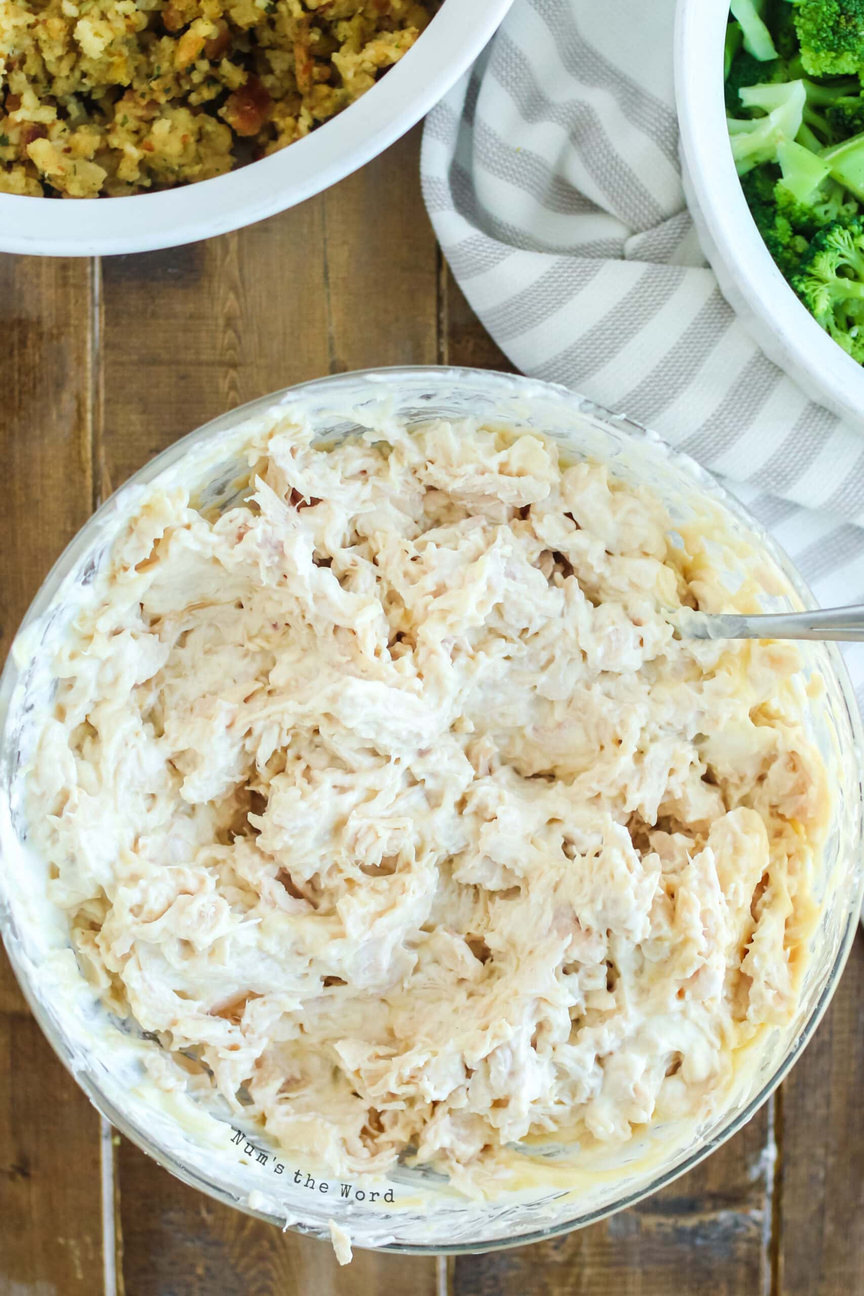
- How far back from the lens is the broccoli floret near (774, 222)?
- 17.8 inches
